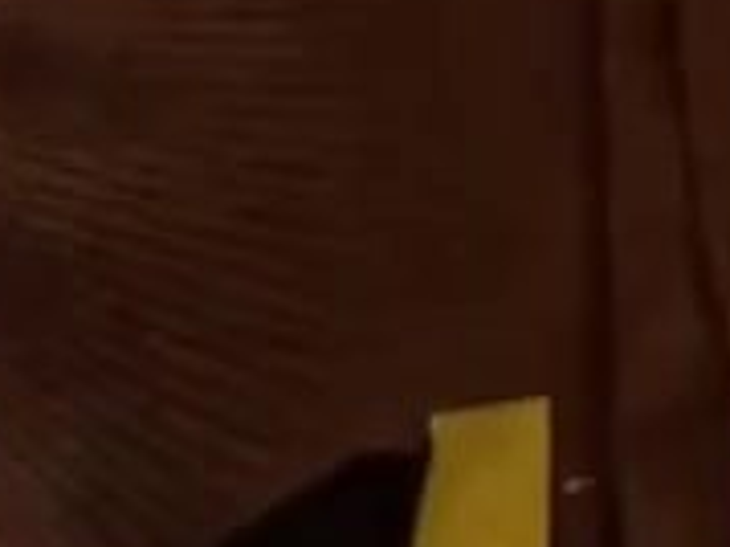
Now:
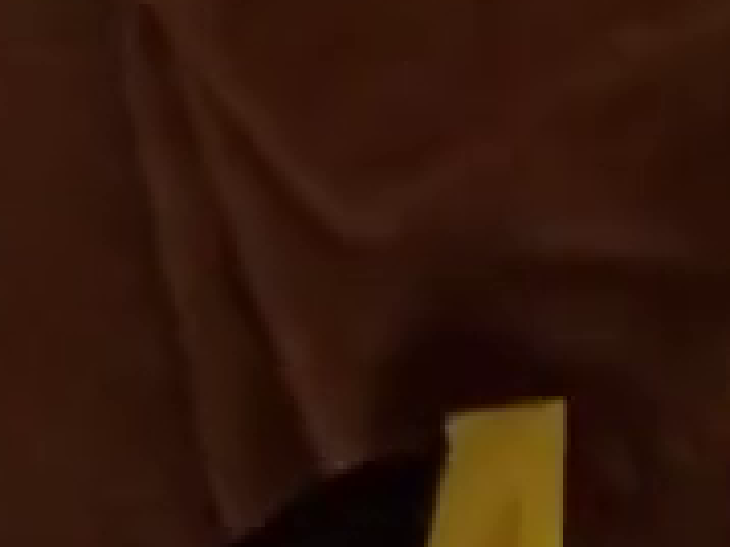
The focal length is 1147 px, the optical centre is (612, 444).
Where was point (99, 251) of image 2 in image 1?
[546, 165]
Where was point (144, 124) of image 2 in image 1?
[614, 28]
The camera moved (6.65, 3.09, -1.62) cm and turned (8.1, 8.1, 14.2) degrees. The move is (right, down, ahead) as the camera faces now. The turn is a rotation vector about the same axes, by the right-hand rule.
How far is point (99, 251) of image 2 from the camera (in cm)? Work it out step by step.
Same point in image 1: (546, 165)
Lens distortion: too large to triangulate
Depth ~ 26.4 cm
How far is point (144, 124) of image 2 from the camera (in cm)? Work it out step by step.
Same point in image 1: (614, 28)
Lens distortion: too large to triangulate
Depth ~ 27.8 cm
